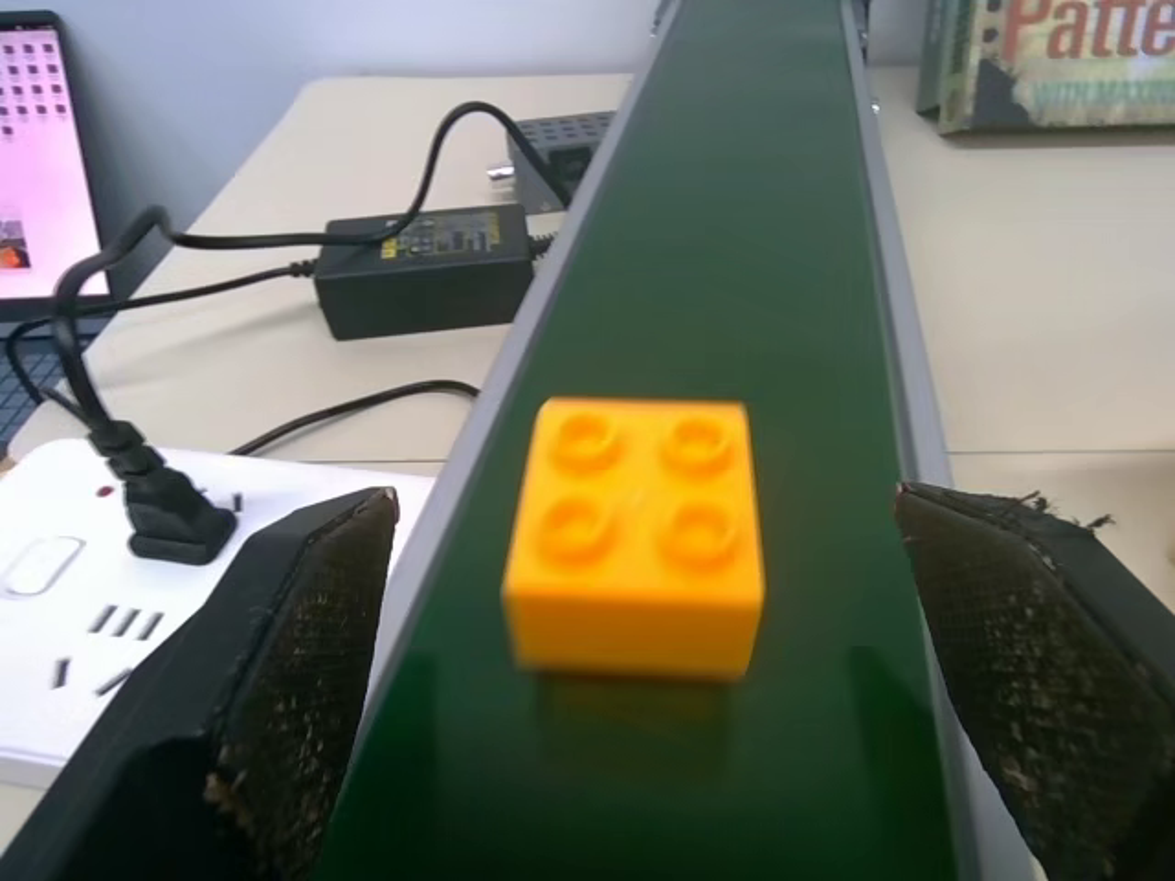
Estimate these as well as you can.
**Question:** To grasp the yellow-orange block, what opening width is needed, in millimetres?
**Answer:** Approx. 33 mm

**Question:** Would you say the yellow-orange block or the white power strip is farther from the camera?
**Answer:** The white power strip

